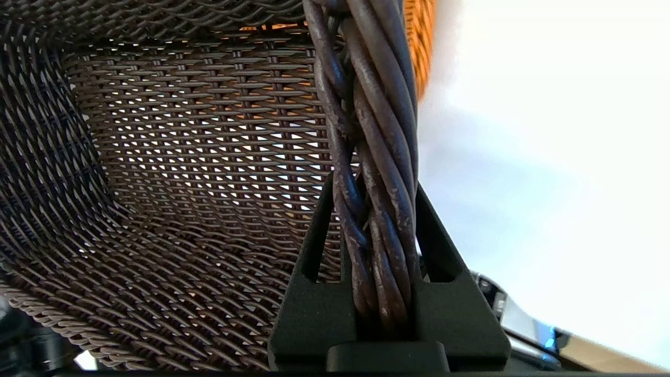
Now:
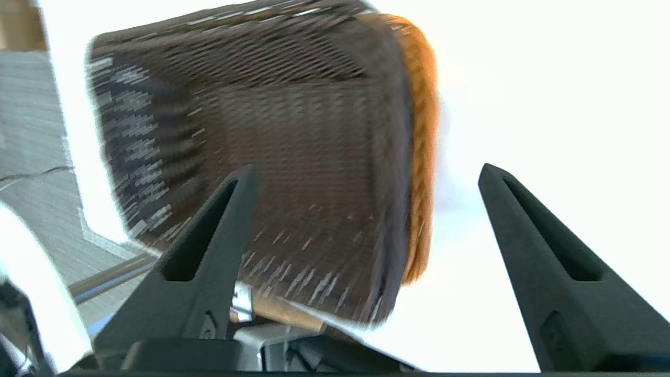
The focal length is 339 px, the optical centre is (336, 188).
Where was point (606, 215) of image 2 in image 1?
[616, 79]
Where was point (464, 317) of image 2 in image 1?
[463, 220]
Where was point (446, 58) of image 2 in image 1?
out of view
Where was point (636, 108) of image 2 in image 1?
out of view
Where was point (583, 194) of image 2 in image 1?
[592, 59]
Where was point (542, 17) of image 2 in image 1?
out of view
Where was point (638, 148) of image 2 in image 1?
out of view
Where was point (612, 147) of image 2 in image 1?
out of view
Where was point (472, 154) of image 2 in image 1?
[477, 34]
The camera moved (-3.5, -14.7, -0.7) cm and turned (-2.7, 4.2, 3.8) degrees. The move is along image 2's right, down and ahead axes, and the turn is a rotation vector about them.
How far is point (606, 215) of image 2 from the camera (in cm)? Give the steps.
Same point in image 1: (616, 79)
Lens distortion: small
With the camera's turn undone = (616, 79) rotated by (2.7, -4.2, -3.8) degrees = (573, 51)
Disparity in y = 51 - 215 = -164 px
Pixels from centre = 51 - 188 = -137 px
Depth = (focal length * move down - pixels from centre * move ahead) / disparity = (339 * (-14.7) - (-137) * (-0.7)) / (-164) = (-4983.3 - 95.9) / (-164) = -5079.2 / (-164) = 31.0 cm
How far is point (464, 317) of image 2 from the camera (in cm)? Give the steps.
Same point in image 1: (463, 220)
Lens distortion: small
With the camera's turn undone = (463, 220) rotated by (2.7, -4.2, -3.8) degrees = (436, 196)
Disparity in y = 196 - 317 = -121 px
Pixels from centre = 196 - 188 = 8 px
Depth = (focal length * move down - pixels from centre * move ahead) / disparity = (339 * (-14.7) - 8 * (-0.7)) / (-121) = (-4983.3 - (-5.6)) / (-121) = -4977.7 / (-121) = 41.1 cm
